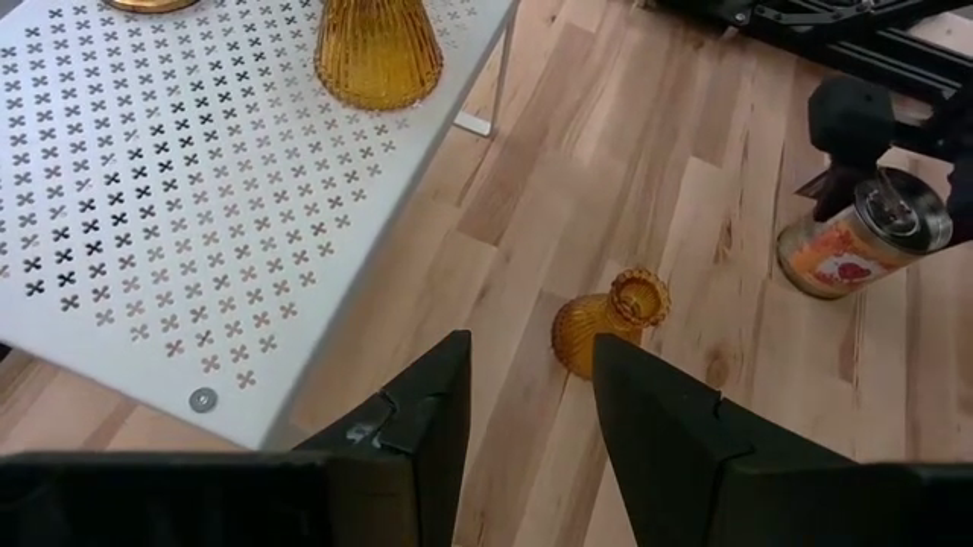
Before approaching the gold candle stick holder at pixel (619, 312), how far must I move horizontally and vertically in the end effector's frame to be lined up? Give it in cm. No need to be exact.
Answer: Right 7 centimetres; down 7 centimetres
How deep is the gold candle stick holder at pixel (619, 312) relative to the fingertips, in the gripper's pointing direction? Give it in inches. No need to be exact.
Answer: 7 inches
